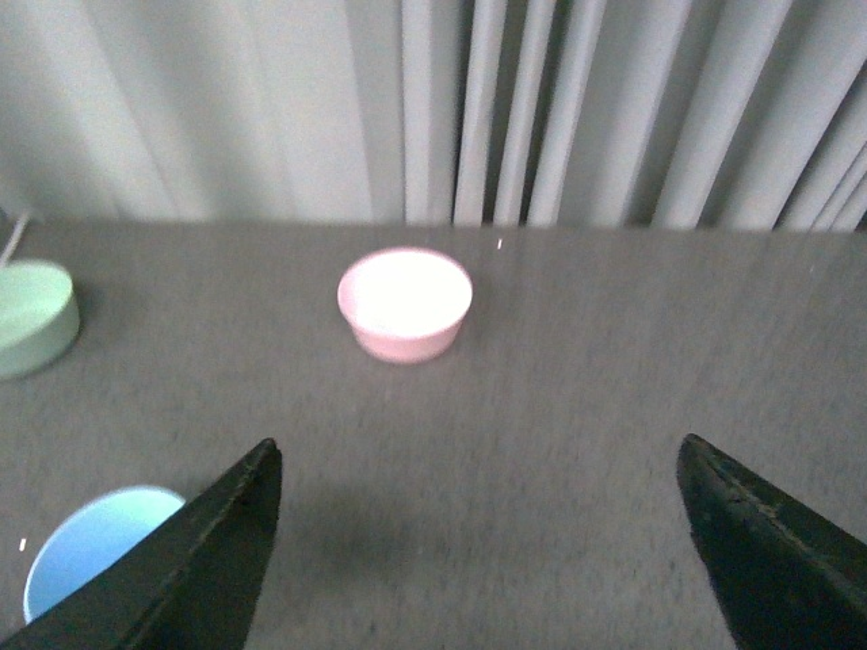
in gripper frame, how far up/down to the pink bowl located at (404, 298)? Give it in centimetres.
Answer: down by 16.8
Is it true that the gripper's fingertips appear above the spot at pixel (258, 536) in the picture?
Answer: yes
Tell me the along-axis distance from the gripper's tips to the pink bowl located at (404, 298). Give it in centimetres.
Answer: 39.8
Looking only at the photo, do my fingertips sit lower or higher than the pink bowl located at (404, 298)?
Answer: lower
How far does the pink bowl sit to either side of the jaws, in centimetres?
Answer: left by 3.8
